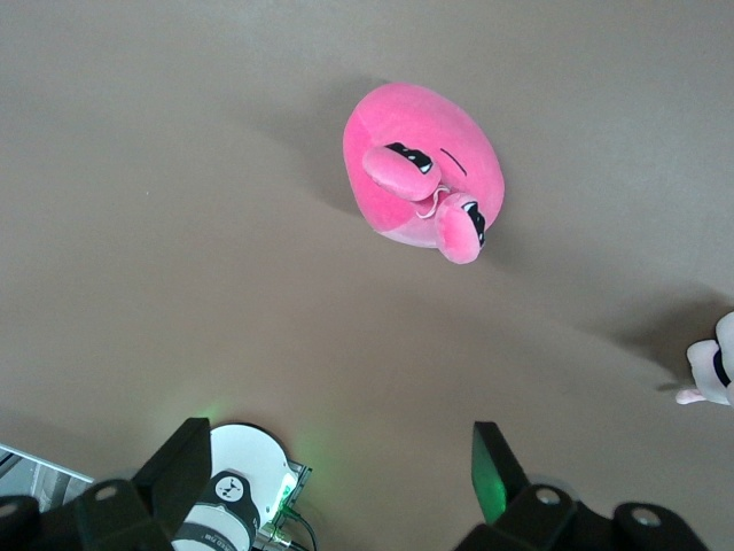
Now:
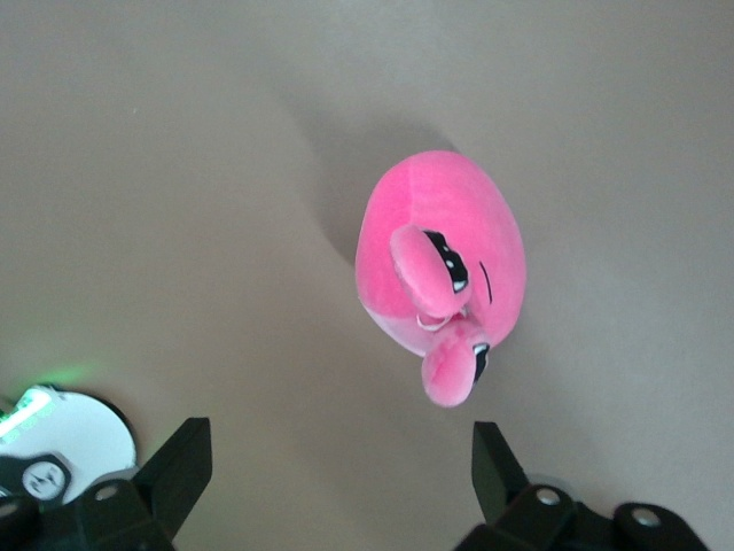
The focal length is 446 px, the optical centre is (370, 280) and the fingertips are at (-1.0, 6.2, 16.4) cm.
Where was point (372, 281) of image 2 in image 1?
[373, 209]
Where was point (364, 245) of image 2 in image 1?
[356, 188]
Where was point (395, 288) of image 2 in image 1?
[389, 200]
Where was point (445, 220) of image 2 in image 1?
[399, 133]
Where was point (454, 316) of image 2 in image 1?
[439, 195]
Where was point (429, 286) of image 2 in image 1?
[402, 177]
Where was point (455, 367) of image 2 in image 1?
[456, 228]
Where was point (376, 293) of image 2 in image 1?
[381, 215]
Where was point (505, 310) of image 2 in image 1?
[483, 175]
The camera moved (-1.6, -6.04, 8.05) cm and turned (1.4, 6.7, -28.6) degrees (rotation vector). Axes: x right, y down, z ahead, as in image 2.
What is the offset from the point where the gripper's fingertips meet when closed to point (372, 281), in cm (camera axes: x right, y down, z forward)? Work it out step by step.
In image 1: (373, 209)
Lens distortion: small
Without the rotation = (373, 209) rotated by (-1.4, -6.7, 28.6) degrees = (354, 217)
Disparity in y = 217 - 281 = -64 px
Pixels from centre = 217 - 280 = -63 px
Depth = (focal length * move down - pixels from centre * move ahead) / disparity = (446 * (-6.04) - (-63) * 8.05) / (-64) = (-2693.84 - (-507.15)) / (-64) = -2186.69 / (-64) = 34.2 cm
Right of the camera = (x - centre x) * depth / focal length = (372 - 370) * 34.2 / 446 = 0.2 cm
Down from the camera = (y - centre y) * depth / focal length = (281 - 280) * 34.2 / 446 = 0.1 cm
Offset = (right, down, depth) - fingertips = (0.2, 0.1, 34.2) - (-1.0, 6.2, 16.4) = (1.2, -6.1, 17.8) cm
Would closing now pinch that exact spot? no
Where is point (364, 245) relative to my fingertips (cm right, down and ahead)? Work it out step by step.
In image 1: (356, 188)
Lens distortion: small
Without the rotation = (356, 188) rotated by (-1.4, -6.7, 28.6) degrees = (349, 190)
Disparity in y = 190 - 245 = -55 px
Pixels from centre = 190 - 280 = -90 px
Depth = (focal length * move down - pixels from centre * move ahead) / disparity = (446 * (-6.04) - (-90) * 8.05) / (-55) = (-2693.84 - (-724.5)) / (-55) = -1969.34 / (-55) = 35.8 cm
Right of the camera = (x - centre x) * depth / focal length = (364 - 370) * 35.8 / 446 = -0.5 cm
Down from the camera = (y - centre y) * depth / focal length = (245 - 280) * 35.8 / 446 = -2.8 cm
Offset = (right, down, depth) - fingertips = (-0.5, -2.8, 35.8) - (-1.0, 6.2, 16.4) = (0.5, -9.0, 19.4) cm
Would closing now pinch that exact spot? no
